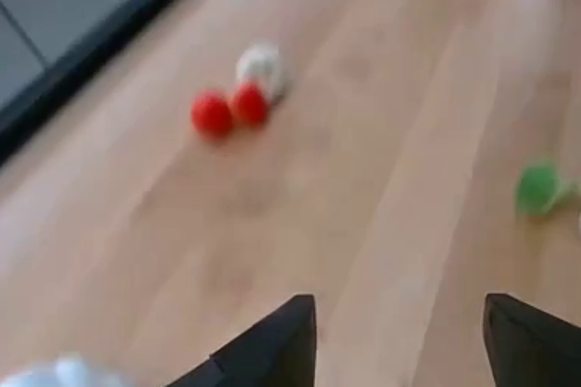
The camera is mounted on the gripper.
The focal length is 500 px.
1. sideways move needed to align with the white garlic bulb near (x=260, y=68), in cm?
left 7.7
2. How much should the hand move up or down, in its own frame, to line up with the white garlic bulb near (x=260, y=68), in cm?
up 5.0
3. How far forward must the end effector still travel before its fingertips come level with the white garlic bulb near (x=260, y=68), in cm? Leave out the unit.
27.0
